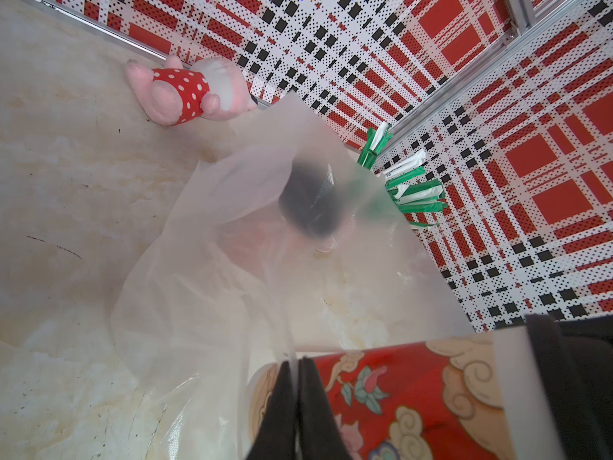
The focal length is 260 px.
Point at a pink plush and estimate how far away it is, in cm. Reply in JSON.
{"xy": [178, 94], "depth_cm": 35.0}
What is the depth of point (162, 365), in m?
0.271
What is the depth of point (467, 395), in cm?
9.2
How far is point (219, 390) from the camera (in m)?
0.287
